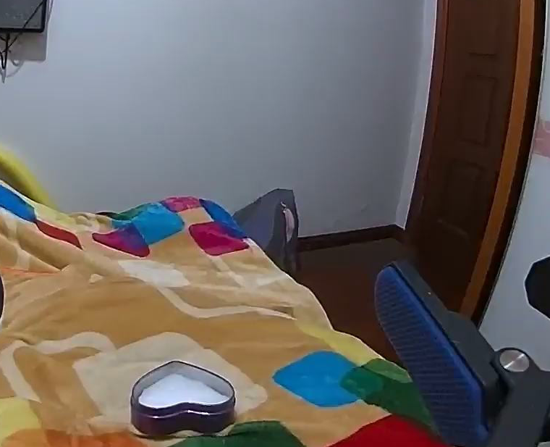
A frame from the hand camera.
How far away from the viewer does the open heart-shaped box at column 182, row 400 sit?

0.42 m.

What's the straight distance from the spot at pixel column 512, row 58 over to the open heart-shaped box at column 182, row 400?

1.96 m.

Work out how much farther the spot at pixel column 297, row 66 lies from the camera than the spot at pixel column 533, row 322 does.

0.66 m.

Determine the distance from the spot at pixel column 360, row 94 to the spot at pixel column 521, row 240.

1.14 m.

From this vantage point, how far off is the spot at pixel column 521, row 240?

1.21 m.

Say whether the spot at pixel column 77, row 59 sits closer to the lens than the spot at pixel column 360, row 94 does.

Yes.

What depth would a depth sensor at the camera report for the spot at pixel column 512, row 58?

1.72 m.

Given 1.2 m, is the spot at pixel column 443, row 266 nearer the camera than that?

No.

